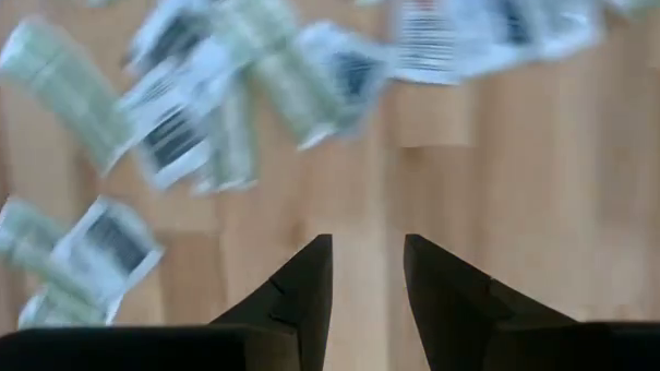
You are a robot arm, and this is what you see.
The real-world distance between pixel 602,267 and pixel 273,193 is approximately 17.4 cm.
Measured from the camera, the closer of pixel 615,235 and pixel 142,320 is pixel 615,235.
Of pixel 602,267 and pixel 117,187, the one nearer the lens is pixel 602,267.
A straight line from pixel 142,320 to pixel 416,158 would be 18.6 cm long.
The distance between the lens and pixel 375,62 is 17.7 cm.
